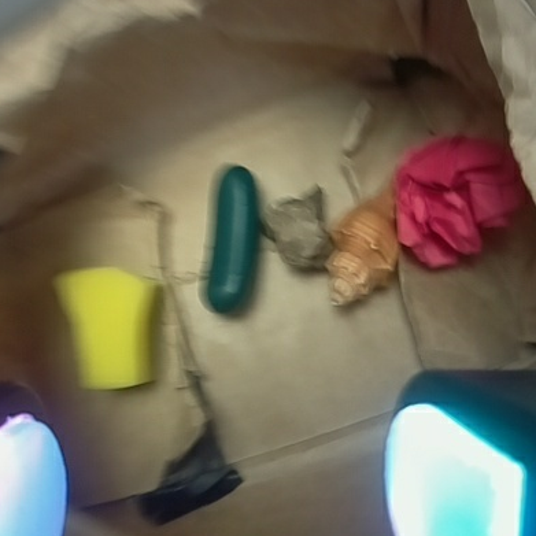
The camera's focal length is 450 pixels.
Query: Camera distance of the rolled-down brown paper bag? [millimetres] A rough figure will do.
Result: Looks like 183 mm.
Query: How far off is the tan spiral seashell from whoever took this picture? [millimetres] A rough figure will do.
Result: The depth is 198 mm.
Query: How long is the yellow sponge wedge please? [millimetres] A rough figure will do.
Result: It's 54 mm long.
Query: Tell me how wide the yellow sponge wedge is. [millimetres] A rough figure will do.
Result: roughly 38 mm
Query: Any idea how far the yellow sponge wedge at [110, 325] is from the plastic pickle at [232, 239]? [millimetres] A rough figure will do.
Result: The distance is about 68 mm.
